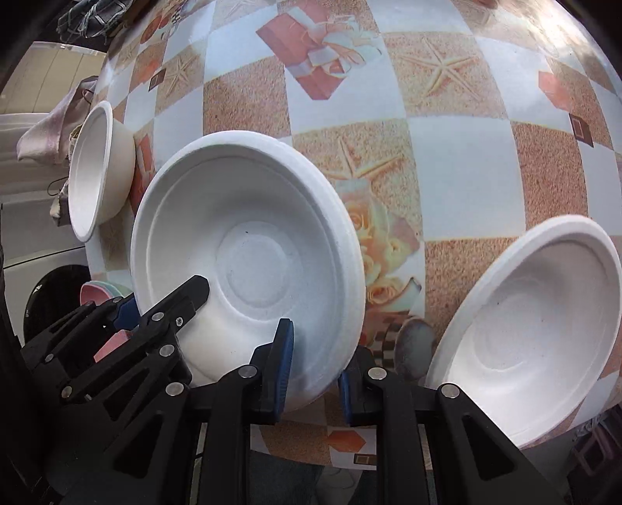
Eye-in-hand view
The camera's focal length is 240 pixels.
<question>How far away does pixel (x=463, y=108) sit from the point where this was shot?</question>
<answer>Approximately 3.7 inches.</answer>
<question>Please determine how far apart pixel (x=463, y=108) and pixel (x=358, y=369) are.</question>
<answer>Approximately 5.7 inches.</answer>
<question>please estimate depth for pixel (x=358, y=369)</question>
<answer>Approximately 3.4 inches.</answer>
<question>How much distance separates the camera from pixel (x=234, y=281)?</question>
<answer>Approximately 6.0 inches.</answer>
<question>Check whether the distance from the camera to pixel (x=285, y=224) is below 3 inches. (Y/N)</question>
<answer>N.</answer>
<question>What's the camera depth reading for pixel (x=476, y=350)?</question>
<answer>Approximately 4.4 inches.</answer>
